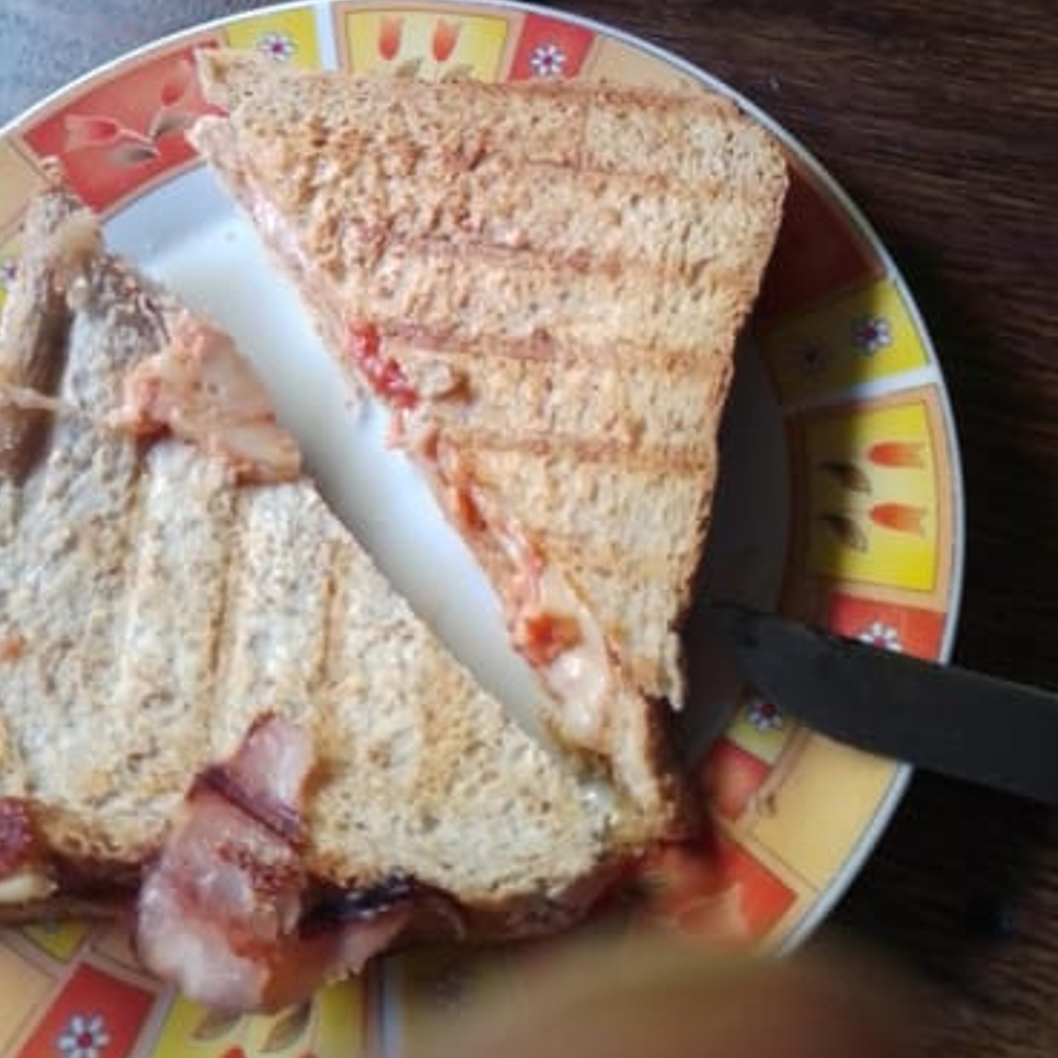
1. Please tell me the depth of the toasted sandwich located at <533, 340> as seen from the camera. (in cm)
45.3 cm
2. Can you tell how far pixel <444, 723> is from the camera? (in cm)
42.1 cm
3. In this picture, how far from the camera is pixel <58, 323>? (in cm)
46.1 cm
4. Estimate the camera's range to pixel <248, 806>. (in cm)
41.3 cm
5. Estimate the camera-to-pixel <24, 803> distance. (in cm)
41.3 cm
